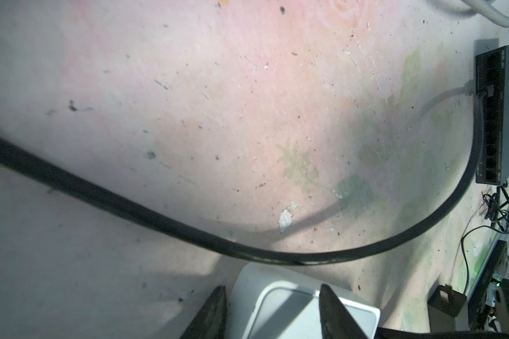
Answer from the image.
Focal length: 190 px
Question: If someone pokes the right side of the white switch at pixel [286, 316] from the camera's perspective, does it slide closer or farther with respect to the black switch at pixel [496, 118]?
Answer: farther

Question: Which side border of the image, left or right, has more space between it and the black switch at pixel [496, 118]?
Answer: left

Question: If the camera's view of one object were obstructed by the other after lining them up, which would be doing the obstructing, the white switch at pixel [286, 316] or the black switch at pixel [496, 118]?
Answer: the white switch

